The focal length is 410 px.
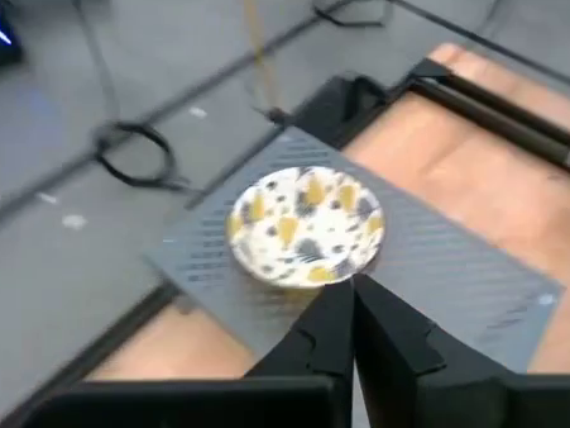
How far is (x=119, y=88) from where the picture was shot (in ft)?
6.288

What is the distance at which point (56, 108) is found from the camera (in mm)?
1846

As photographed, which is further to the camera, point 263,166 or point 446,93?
point 446,93

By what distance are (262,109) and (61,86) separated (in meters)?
0.936

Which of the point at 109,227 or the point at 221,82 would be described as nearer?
the point at 109,227

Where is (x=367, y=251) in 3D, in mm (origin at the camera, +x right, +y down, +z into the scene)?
(66, 30, 327)

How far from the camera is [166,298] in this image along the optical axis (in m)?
0.479

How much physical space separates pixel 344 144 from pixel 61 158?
1.446m

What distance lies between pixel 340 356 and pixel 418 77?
734 mm

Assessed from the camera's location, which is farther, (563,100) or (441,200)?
(563,100)

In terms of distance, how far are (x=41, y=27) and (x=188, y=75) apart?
89.9 cm

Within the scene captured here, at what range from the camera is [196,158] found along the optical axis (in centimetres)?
166.6

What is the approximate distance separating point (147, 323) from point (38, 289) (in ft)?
3.618

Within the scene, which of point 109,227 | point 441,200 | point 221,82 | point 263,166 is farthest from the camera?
point 221,82

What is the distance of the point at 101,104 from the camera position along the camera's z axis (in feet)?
6.104

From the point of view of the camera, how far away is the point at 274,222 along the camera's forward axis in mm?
361

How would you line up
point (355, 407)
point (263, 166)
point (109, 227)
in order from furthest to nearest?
1. point (109, 227)
2. point (263, 166)
3. point (355, 407)

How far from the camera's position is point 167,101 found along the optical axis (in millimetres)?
1859

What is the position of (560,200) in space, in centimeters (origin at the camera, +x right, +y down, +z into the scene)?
(41.3, -2.0, 58.7)

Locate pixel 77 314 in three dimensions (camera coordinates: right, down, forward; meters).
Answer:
(-0.650, 0.316, 1.314)

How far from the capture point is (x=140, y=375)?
17.45 inches

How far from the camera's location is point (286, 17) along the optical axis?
88.40 inches

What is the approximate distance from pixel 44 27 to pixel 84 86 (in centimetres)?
56.9
